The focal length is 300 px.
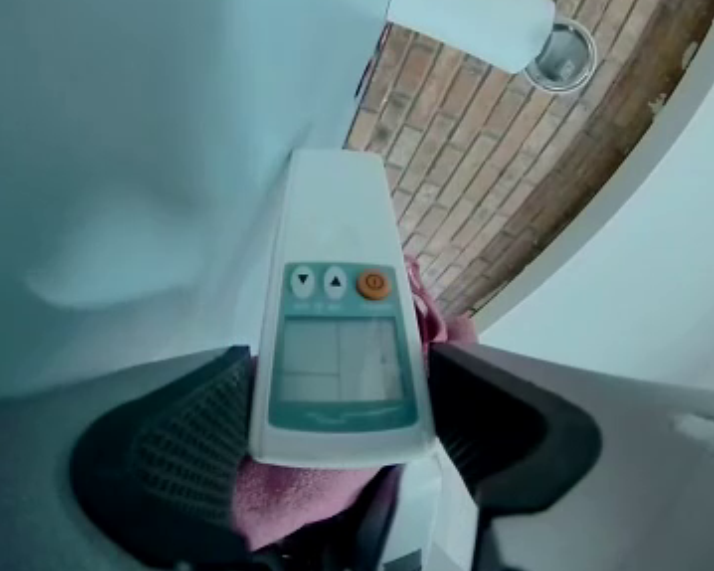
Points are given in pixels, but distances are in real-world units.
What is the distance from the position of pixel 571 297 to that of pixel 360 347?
951 mm

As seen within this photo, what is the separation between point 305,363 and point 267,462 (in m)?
0.031

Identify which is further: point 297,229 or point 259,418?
point 297,229

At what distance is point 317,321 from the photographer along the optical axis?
10.3 cm

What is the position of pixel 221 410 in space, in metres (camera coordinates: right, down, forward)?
(-0.035, 0.035, 0.078)

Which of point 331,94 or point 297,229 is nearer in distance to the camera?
point 297,229

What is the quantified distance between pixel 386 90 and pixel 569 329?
946 mm

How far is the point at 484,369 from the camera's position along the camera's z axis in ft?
0.255

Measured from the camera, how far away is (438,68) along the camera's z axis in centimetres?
52.6

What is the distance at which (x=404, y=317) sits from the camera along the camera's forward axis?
10.7 cm

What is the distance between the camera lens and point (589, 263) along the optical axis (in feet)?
2.324

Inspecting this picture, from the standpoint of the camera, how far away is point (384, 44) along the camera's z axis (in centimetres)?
50.0

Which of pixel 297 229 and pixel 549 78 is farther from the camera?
pixel 549 78

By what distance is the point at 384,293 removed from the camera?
10.8 centimetres

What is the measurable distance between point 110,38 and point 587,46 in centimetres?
61.3

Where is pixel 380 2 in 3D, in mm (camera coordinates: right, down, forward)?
(31, -301, 232)

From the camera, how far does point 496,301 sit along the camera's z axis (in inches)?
38.21

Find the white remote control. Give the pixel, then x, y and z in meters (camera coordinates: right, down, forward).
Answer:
(339, 321), at (-0.006, 0.012, 0.104)
